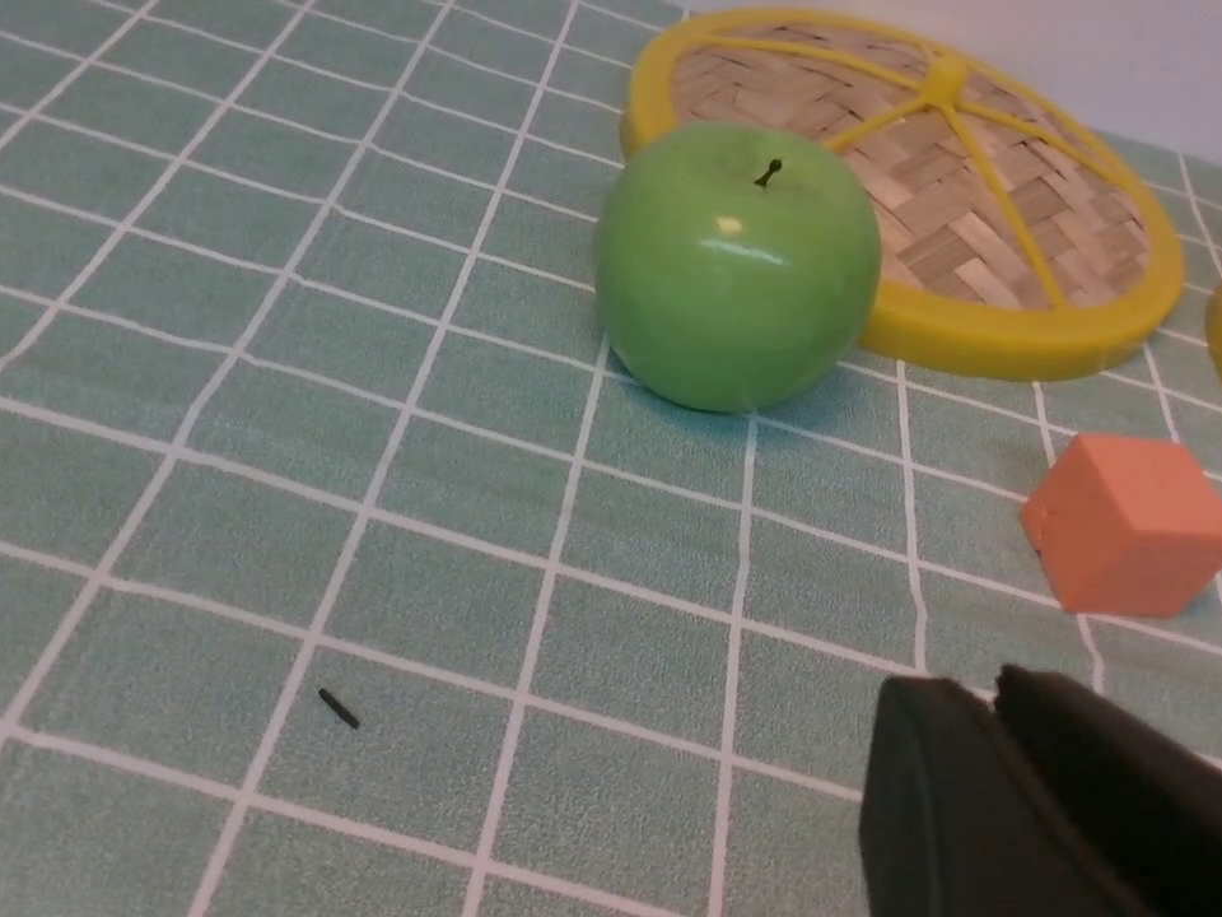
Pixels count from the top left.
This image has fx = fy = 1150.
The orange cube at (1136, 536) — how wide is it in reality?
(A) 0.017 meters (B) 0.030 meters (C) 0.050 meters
(C)

